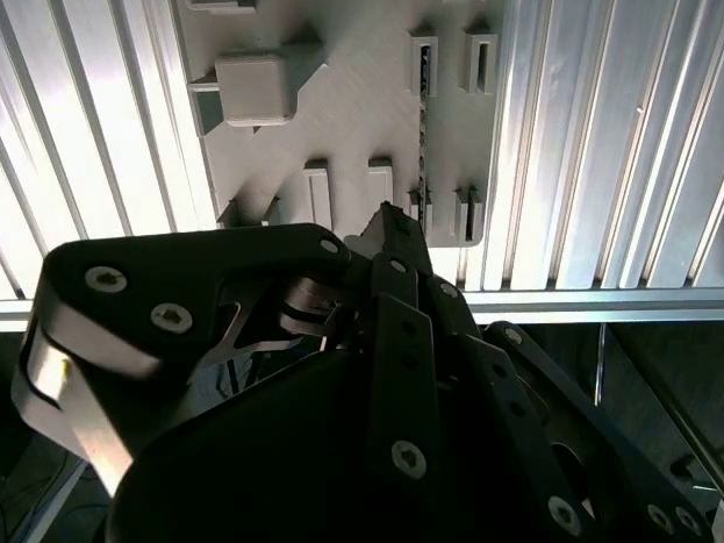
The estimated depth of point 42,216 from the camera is 37.3 cm.
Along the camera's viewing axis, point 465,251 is 38.5 cm out.
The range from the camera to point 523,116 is 32.4 cm.
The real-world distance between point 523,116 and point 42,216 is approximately 38.5 cm.
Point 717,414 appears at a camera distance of 149.9 cm.
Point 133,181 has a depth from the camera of 35.5 cm.
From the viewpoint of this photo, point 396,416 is 7.5 cm away.
